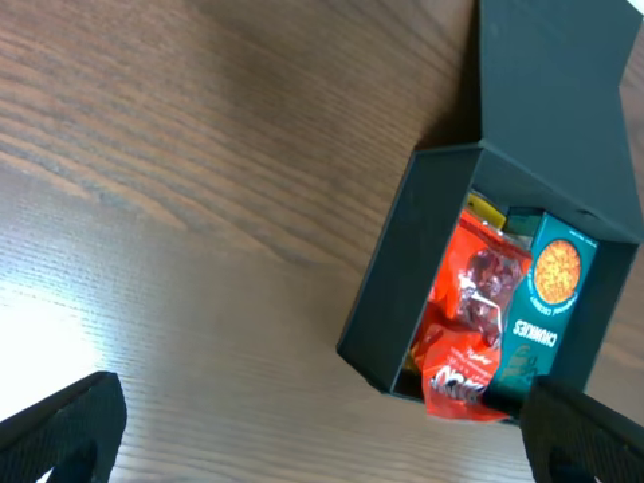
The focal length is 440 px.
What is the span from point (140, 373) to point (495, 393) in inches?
11.53

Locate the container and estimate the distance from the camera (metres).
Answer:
[387, 270], 0.345 metres

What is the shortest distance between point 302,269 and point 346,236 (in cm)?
4.5

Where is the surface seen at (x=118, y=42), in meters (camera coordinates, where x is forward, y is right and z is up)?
(0.279, -0.131, 0.129)

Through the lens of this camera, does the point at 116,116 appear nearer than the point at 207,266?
Yes

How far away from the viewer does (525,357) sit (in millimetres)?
385

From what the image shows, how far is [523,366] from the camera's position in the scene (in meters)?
0.386

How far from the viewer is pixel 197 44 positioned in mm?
296

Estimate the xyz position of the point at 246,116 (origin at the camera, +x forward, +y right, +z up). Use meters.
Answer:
(0.314, -0.055, 0.091)

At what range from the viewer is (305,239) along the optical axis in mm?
344

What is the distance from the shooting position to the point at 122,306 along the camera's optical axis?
30.0cm

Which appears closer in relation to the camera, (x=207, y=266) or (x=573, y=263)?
(x=207, y=266)

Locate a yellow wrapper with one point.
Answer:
(487, 211)

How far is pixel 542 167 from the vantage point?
1.036 ft

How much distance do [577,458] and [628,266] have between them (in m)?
0.365

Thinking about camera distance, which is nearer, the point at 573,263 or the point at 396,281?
the point at 396,281

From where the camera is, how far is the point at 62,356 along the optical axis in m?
0.290

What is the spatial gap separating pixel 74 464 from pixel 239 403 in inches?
10.77

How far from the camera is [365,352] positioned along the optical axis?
33.2cm
